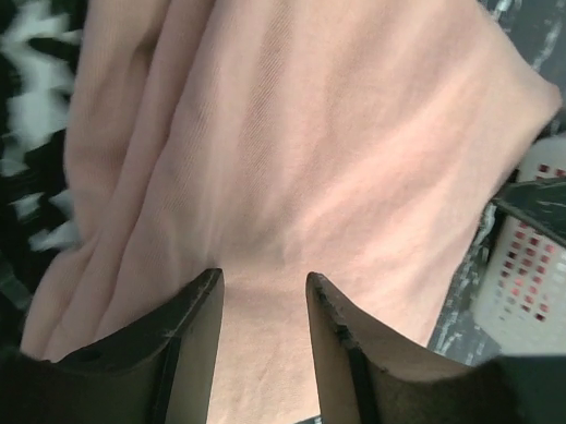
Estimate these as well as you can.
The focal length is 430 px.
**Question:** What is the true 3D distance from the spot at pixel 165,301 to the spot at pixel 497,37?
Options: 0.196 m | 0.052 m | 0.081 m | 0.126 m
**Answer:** 0.196 m

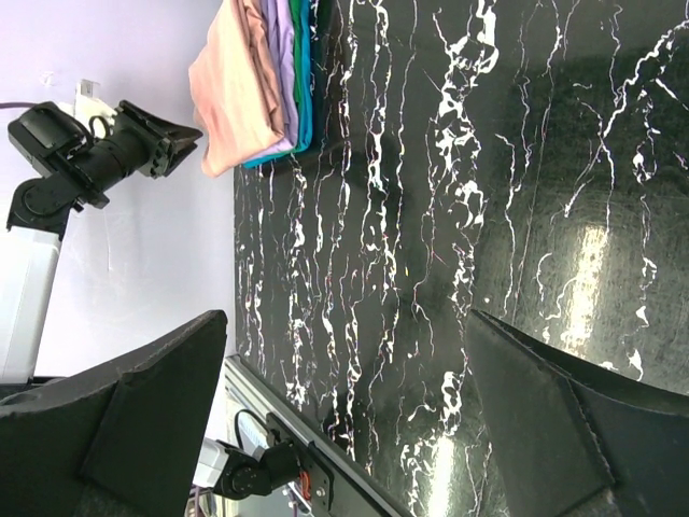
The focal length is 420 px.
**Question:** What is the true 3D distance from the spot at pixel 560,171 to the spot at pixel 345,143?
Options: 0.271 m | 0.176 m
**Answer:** 0.271 m

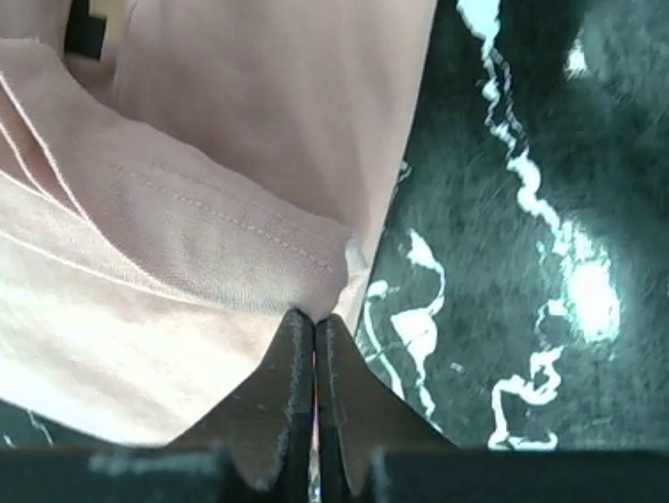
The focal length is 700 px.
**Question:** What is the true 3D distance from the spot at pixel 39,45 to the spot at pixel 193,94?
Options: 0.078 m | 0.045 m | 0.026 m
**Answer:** 0.045 m

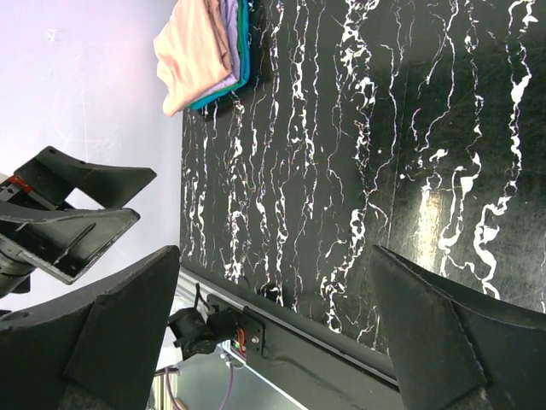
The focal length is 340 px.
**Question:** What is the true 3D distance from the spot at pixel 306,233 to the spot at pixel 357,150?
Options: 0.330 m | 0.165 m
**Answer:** 0.165 m

